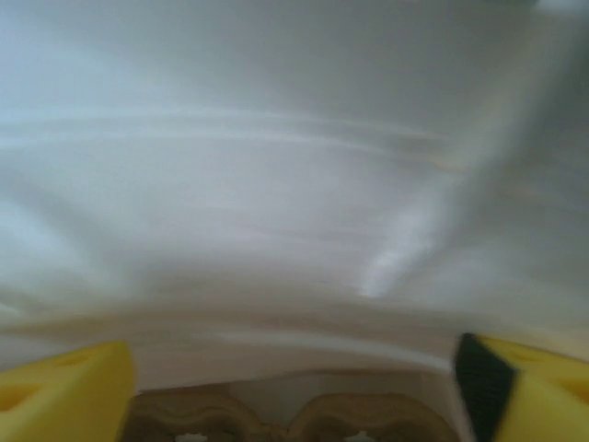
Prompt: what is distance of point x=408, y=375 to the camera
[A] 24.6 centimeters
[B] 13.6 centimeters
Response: [A] 24.6 centimeters

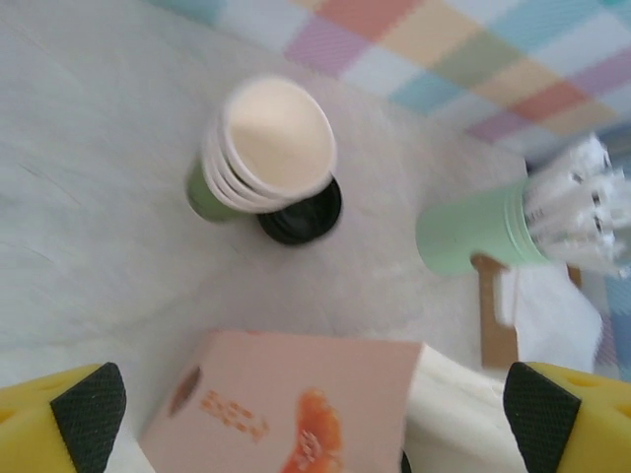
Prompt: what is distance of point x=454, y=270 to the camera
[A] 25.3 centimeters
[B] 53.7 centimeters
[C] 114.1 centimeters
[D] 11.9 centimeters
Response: [B] 53.7 centimeters

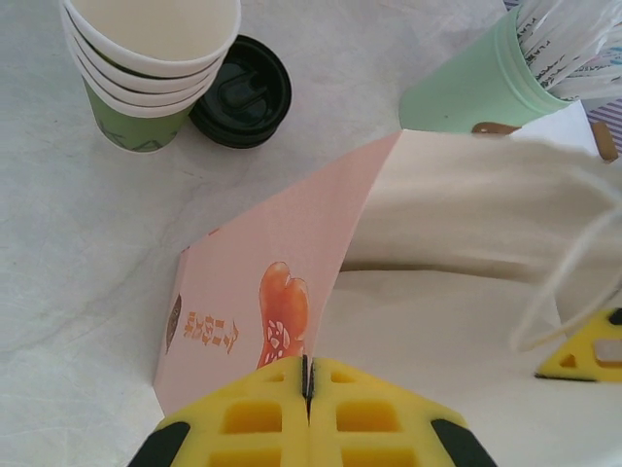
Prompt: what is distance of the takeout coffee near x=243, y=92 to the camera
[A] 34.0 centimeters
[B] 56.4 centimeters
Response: [A] 34.0 centimeters

